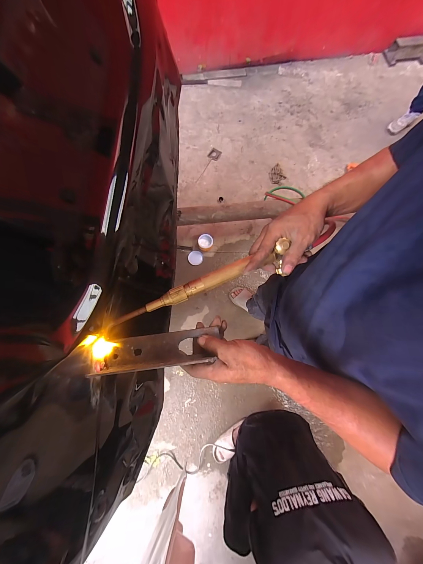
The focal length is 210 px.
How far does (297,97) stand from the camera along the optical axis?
180.9cm

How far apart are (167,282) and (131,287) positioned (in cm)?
11.1

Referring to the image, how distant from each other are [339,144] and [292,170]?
0.462m

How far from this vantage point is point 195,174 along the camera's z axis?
1.686 metres

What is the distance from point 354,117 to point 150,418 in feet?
8.260

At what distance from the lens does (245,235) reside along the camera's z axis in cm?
156.8

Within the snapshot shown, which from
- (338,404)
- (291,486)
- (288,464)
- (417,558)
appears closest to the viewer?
(338,404)

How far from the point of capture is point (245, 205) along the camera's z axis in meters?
1.363

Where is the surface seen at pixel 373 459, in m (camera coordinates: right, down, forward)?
(0.218, 0.238, 0.284)

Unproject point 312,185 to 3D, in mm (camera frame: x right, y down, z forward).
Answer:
(783, -754, 1642)

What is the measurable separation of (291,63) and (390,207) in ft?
8.167

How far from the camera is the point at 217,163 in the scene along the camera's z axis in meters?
1.691

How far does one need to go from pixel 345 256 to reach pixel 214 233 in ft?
4.225

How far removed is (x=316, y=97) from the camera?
179.0 centimetres

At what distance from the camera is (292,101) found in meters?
1.819

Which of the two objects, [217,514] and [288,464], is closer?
[288,464]

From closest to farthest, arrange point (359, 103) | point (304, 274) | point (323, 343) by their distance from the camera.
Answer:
point (323, 343) < point (304, 274) < point (359, 103)

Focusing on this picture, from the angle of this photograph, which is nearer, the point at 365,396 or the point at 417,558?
the point at 365,396

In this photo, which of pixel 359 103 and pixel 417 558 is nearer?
pixel 417 558

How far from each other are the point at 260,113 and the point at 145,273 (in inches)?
78.28

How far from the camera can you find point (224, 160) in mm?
1707

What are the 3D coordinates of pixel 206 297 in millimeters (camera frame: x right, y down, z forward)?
(-35, 107, 1433)

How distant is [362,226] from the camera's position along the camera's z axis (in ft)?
0.953
